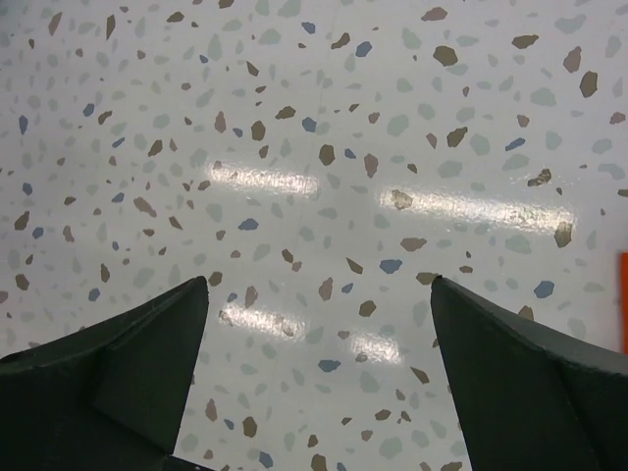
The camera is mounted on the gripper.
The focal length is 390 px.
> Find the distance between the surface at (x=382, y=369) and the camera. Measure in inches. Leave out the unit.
12.9
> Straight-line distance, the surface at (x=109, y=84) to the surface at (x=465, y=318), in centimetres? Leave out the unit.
43.5
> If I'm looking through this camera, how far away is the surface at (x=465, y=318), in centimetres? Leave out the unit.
11.4
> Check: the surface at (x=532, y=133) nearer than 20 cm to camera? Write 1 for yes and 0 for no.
0
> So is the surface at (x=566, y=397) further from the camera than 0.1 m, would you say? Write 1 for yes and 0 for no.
0
